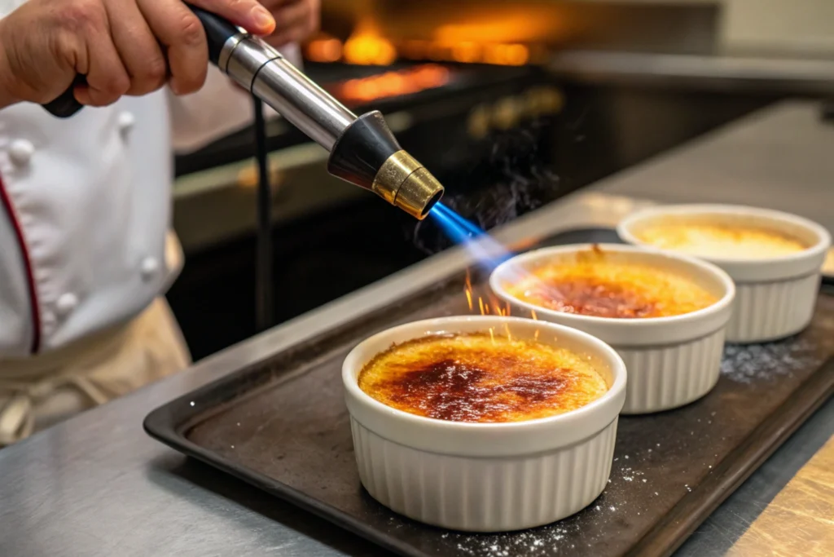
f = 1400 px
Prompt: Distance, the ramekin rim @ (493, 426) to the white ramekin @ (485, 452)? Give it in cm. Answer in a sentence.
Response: The vector from the ramekin rim @ (493, 426) to the white ramekin @ (485, 452) has a length of 1.0 centimetres.

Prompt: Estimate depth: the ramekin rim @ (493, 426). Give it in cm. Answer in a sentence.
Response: The ramekin rim @ (493, 426) lies at roughly 47.7 centimetres from the camera.

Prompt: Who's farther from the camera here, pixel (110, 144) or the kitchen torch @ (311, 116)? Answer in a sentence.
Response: In terms of distance to the camera, between pixel (110, 144) and the kitchen torch @ (311, 116) the larger belongs to pixel (110, 144).

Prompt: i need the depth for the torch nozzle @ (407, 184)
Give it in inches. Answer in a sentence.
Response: The range from the camera to the torch nozzle @ (407, 184) is 20.0 inches.

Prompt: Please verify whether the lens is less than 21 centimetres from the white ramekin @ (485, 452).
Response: No.

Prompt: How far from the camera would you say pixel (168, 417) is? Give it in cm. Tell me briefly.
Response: In camera coordinates, pixel (168, 417) has a depth of 55.4 centimetres.

